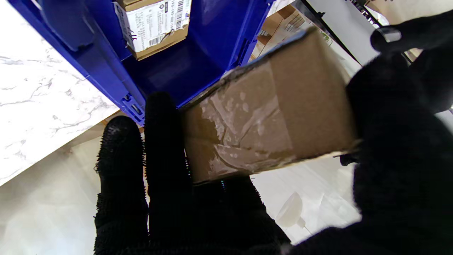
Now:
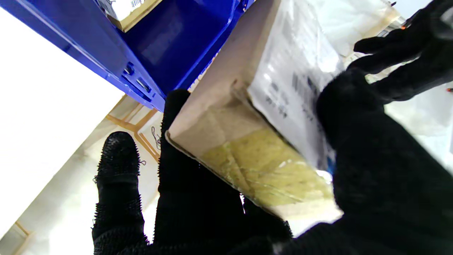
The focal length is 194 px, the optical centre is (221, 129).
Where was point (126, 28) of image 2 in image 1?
[140, 58]
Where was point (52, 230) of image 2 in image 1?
[13, 217]
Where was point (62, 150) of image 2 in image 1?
[51, 142]
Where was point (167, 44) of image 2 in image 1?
[172, 76]
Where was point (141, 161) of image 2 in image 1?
hidden
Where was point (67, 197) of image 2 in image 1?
[39, 187]
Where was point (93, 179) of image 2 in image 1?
[70, 176]
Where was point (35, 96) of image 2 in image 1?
[47, 91]
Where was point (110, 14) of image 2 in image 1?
[130, 45]
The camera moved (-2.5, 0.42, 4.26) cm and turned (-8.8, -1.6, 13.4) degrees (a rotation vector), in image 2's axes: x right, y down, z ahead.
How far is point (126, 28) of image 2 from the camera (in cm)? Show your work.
In image 1: (140, 58)
Lens distortion: small
With the camera's turn undone = (140, 58) rotated by (8.8, 1.6, -13.4) degrees = (123, 45)
Disparity in y = 45 - 28 = 17 px
Pixels from centre = 45 - 129 = -84 px
Depth = (focal length * move down - pixels from centre * move ahead) / disparity = (194 * 0.42 - (-84) * 4.26) / 17 = (81.48 - (-357.84)) / 17 = 439.32 / 17 = 25.8 cm
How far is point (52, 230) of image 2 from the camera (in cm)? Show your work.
In image 1: (13, 217)
Lens distortion: too large to triangulate
Depth: about 45.2 cm
